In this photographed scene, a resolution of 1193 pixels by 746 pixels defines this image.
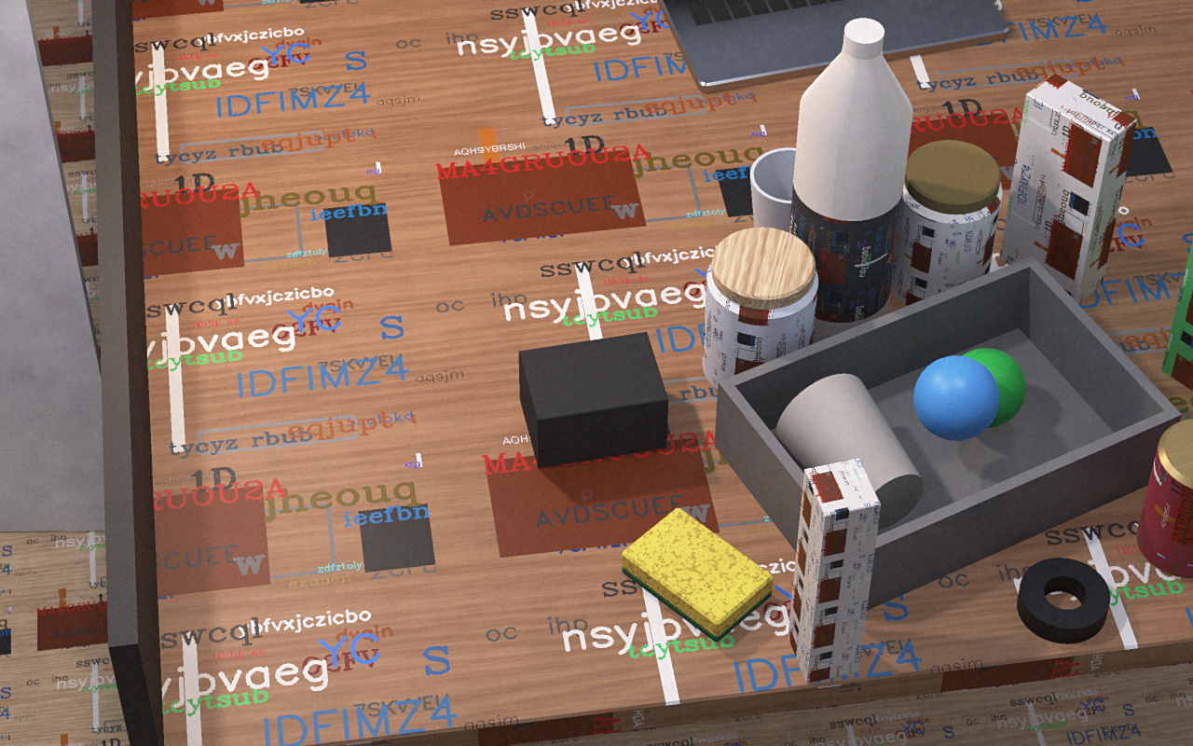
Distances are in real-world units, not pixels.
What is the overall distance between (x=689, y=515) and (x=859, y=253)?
0.839 feet

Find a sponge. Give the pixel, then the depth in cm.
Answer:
(697,574), 193.2 cm

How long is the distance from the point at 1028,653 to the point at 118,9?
96.3cm

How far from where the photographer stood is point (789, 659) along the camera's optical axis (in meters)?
1.91

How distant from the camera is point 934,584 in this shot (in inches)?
77.10

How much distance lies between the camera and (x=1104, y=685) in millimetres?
2824

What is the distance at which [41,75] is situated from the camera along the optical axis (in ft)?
8.09

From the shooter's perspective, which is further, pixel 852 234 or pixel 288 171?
pixel 288 171

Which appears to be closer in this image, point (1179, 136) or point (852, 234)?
point (852, 234)

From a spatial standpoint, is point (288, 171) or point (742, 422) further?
point (288, 171)

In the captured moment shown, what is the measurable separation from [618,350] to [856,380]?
19.3 cm

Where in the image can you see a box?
(593, 399)

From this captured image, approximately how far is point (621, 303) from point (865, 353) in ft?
0.75

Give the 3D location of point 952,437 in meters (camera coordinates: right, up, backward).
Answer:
(0.277, -0.050, -1.982)

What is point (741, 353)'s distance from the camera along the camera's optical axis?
2.04 m

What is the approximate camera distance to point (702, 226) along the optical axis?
7.312 feet

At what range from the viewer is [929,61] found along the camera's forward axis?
93.82 inches

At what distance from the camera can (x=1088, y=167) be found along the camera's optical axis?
2.06m

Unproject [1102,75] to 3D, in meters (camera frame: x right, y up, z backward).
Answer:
(0.470, 0.277, -2.371)
